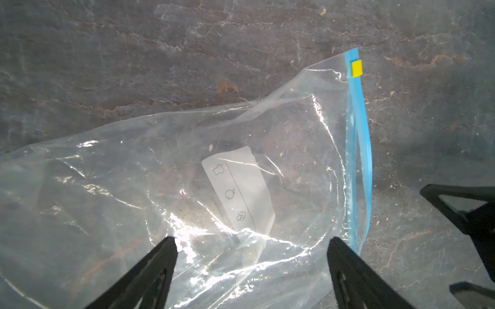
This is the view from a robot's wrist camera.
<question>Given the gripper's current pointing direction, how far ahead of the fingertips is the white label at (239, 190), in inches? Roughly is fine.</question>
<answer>3 in or so.</answer>
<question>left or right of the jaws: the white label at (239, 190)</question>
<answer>The answer is left.</answer>
